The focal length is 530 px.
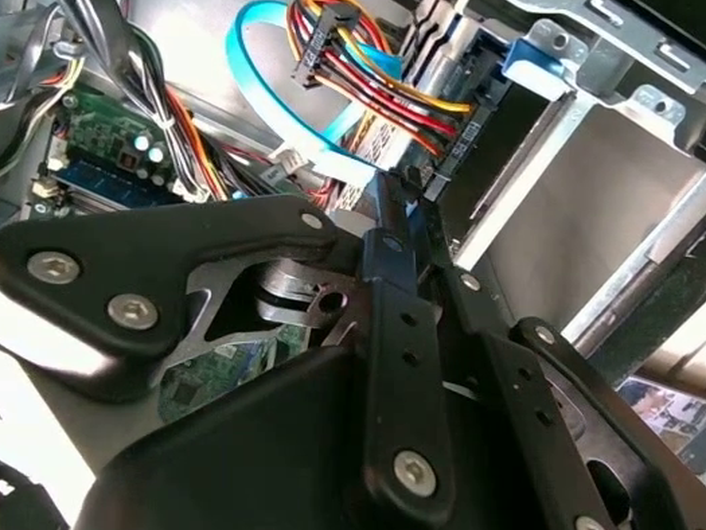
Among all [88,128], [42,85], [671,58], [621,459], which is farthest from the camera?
[88,128]

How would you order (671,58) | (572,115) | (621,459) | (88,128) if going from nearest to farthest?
(621,459), (671,58), (572,115), (88,128)

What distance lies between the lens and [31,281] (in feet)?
0.221

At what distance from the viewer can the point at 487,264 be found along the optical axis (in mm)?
298

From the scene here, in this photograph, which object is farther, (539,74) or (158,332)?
(539,74)

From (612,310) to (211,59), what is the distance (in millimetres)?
241

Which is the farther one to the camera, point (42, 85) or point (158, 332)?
point (42, 85)

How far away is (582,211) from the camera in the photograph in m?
0.231

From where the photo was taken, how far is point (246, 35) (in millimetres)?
286

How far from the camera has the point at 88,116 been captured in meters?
0.293

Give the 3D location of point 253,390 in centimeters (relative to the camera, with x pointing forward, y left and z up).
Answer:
(7.5, 1.4, -1.7)

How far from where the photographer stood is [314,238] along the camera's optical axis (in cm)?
10.9

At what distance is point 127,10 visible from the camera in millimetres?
279

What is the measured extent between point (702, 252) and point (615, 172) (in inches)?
2.98

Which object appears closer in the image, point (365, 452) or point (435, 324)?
point (365, 452)

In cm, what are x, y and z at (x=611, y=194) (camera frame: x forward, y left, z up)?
(21.6, -10.6, 2.9)

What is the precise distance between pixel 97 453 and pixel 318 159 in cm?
11.0

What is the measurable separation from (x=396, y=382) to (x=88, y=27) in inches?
6.72

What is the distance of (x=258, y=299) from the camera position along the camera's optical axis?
0.357 ft

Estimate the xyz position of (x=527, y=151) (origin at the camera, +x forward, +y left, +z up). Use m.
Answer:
(0.160, -0.053, 0.035)

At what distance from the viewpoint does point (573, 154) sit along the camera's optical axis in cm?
25.7

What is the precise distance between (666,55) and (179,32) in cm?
24.5
